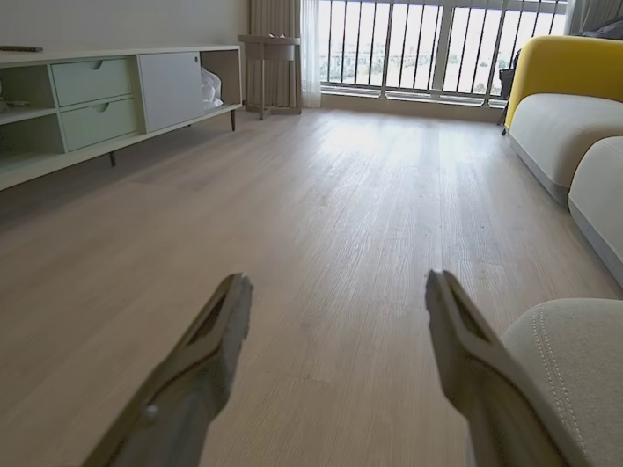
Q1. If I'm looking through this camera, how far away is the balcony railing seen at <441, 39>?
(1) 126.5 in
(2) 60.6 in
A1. (1)

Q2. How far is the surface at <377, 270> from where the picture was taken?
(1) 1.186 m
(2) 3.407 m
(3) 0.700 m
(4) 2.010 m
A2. (1)

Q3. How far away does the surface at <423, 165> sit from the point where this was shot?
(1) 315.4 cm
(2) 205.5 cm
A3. (2)

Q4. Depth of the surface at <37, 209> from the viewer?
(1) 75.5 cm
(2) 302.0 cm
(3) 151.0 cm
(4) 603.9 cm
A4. (3)

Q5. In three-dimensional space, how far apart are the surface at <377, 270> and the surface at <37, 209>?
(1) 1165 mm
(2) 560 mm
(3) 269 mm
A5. (1)

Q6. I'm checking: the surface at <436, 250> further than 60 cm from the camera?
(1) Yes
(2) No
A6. (1)

